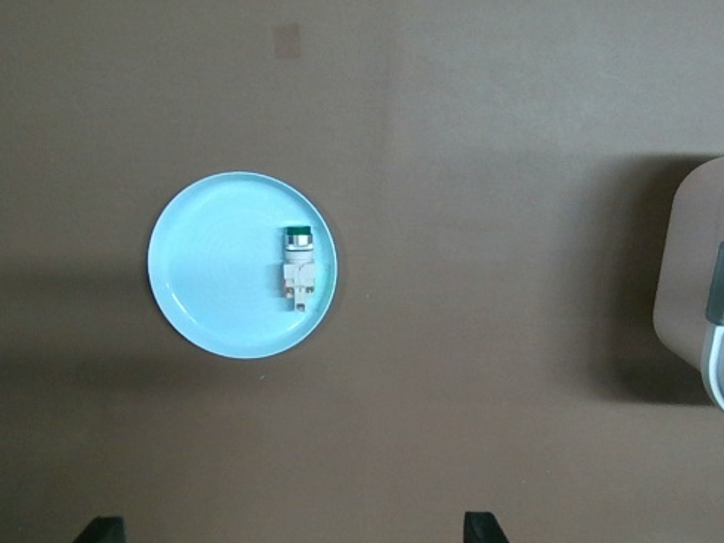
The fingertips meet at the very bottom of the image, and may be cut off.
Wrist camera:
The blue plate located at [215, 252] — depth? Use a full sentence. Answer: The distance from the camera to the blue plate located at [215, 252] is 574mm.
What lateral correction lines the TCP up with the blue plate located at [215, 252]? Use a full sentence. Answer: Laterally, the blue plate located at [215, 252] lies away from the gripper tips by 108mm left.
